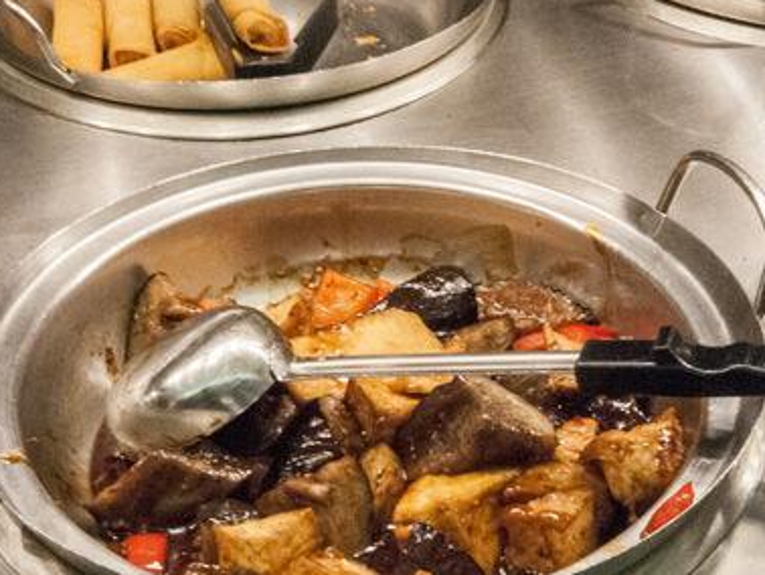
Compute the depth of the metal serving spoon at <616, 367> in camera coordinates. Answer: The depth is 69.4 centimetres.
